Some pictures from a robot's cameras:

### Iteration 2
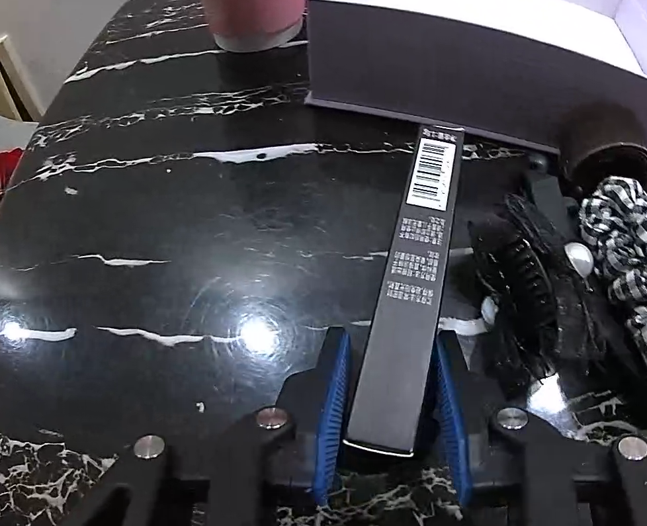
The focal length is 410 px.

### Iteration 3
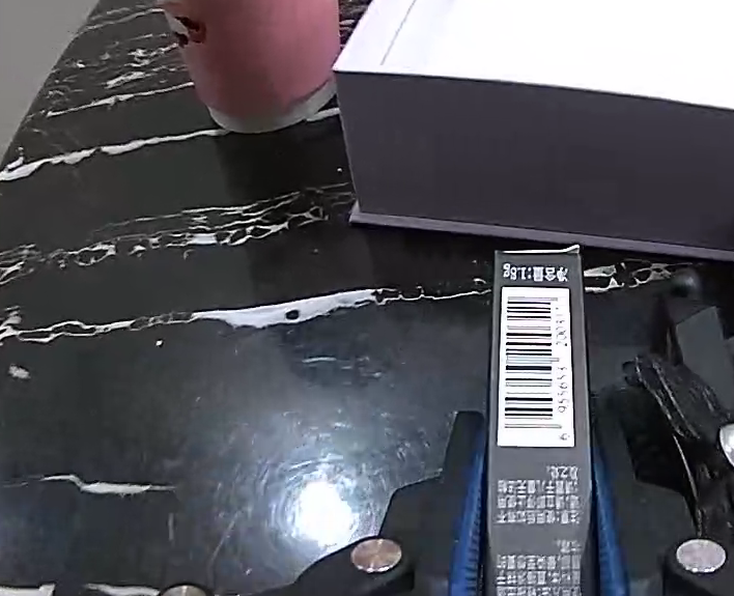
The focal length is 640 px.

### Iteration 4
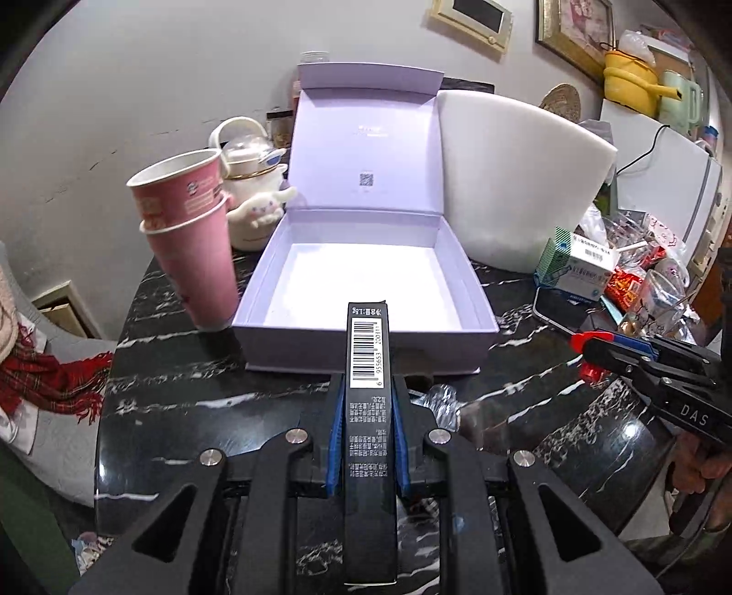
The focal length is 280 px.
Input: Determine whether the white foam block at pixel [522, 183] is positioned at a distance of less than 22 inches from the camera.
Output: Yes
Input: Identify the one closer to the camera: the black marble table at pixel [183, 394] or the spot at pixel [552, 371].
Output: The black marble table at pixel [183, 394]
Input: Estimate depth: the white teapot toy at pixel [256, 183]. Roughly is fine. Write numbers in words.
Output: Twelve inches
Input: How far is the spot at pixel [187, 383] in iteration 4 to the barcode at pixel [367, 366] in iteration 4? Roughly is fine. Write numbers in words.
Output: Eight inches
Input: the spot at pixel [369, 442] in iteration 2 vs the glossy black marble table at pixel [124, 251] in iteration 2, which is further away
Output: The glossy black marble table at pixel [124, 251] in iteration 2
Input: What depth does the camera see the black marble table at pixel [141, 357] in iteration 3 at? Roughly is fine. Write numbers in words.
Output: Eight inches
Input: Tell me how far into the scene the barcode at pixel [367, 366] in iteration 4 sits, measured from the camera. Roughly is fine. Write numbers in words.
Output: Four inches
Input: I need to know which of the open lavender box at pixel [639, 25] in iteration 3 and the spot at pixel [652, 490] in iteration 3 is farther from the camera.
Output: The open lavender box at pixel [639, 25] in iteration 3
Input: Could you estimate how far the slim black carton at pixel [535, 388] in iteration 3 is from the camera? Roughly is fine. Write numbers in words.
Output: Four inches
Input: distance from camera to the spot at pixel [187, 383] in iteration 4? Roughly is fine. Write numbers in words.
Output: Nine inches
